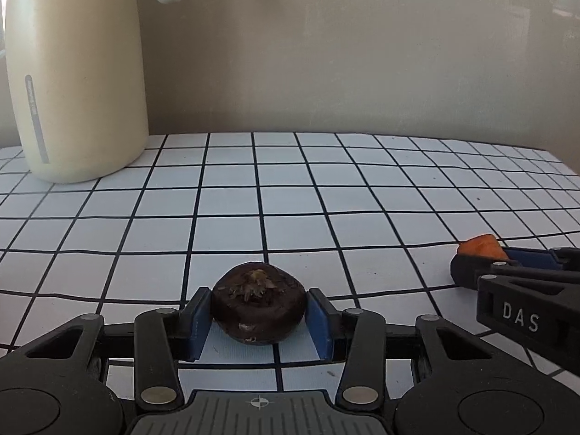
Q: Would the camera flash's light be stronger by the time it reached the tall cream thermos jug than at the dark brown round fruit near (258, 303)?
A: no
Q: Looking from the camera, on which side of the tall cream thermos jug would you find the dark brown round fruit near (258, 303), left or right?
A: right
Q: Which piece, left or right, would the tall cream thermos jug land in if the picture were sliced top to bottom at a point between the tall cream thermos jug and the dark brown round fruit near (258, 303)?
A: left
Q: Taking the top-left corner as the origin, which would have the minimum y pixel coordinate, the tall cream thermos jug or the dark brown round fruit near (258, 303)?
A: the tall cream thermos jug
